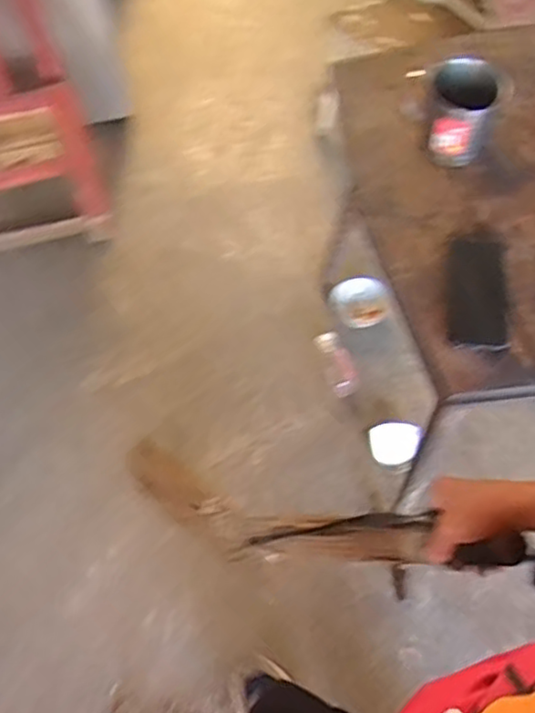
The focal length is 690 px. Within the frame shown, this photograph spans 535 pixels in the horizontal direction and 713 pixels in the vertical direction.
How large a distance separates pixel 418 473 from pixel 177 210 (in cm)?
99.6

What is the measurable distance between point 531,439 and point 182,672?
819mm

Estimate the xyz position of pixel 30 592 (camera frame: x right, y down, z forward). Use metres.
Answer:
(-0.454, 0.454, 1.371)

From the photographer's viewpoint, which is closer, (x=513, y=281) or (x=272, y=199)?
(x=513, y=281)

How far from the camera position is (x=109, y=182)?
5.657ft

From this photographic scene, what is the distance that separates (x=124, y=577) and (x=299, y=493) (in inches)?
15.17

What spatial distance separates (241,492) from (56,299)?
0.628 m

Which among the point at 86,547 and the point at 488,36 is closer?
the point at 488,36

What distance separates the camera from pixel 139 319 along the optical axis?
1621 mm

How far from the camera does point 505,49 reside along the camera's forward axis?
110.3 centimetres

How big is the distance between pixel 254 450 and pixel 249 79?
117.8 centimetres

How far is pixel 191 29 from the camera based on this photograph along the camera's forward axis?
212.8cm

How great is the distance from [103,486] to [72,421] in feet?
0.527

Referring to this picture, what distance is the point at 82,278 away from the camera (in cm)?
166.2

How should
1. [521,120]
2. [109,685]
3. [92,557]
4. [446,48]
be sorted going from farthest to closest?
1. [92,557]
2. [109,685]
3. [446,48]
4. [521,120]

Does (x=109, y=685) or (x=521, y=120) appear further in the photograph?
(x=109, y=685)

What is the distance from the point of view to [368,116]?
0.984 metres

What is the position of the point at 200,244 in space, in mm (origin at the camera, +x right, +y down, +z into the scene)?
(-166, -285, 1732)

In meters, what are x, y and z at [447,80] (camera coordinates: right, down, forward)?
(0.255, -0.391, 0.943)

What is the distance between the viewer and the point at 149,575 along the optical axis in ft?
4.617

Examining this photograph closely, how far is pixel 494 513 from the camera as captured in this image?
0.573m

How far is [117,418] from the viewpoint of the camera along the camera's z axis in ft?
4.906

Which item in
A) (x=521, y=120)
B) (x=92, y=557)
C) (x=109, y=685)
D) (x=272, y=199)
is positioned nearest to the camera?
(x=521, y=120)
